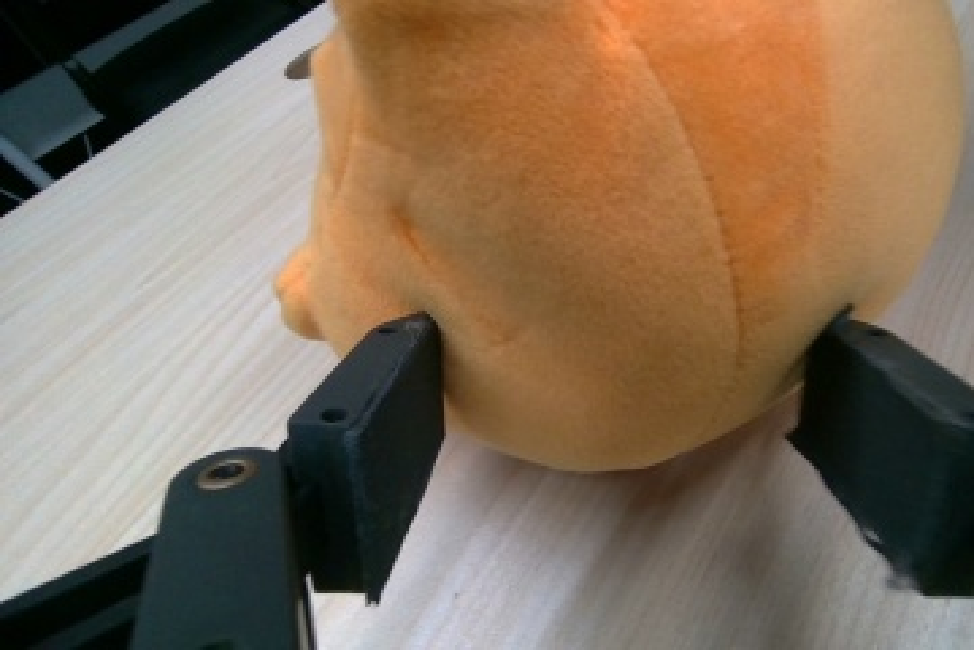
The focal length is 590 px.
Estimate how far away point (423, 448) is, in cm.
8.7
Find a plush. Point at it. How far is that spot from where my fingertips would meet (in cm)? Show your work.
Where the fingertips would meet: at (627, 358), depth ≈ 11.2 cm
Plush: at (634, 177), depth ≈ 7.1 cm
Ahead = object depth - fingertip depth = 7.1 - 11.2 = -4.1 cm
Right of the fingertips ≈ -0.3 cm
Down from the fingertips ≈ -2.4 cm
Distance = √(ahead² + right² + down²) = √((-4.1)² + (-0.3)² + (-2.4)²) = 4.8 cm
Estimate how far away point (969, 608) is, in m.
0.10
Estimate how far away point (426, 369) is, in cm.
8.8
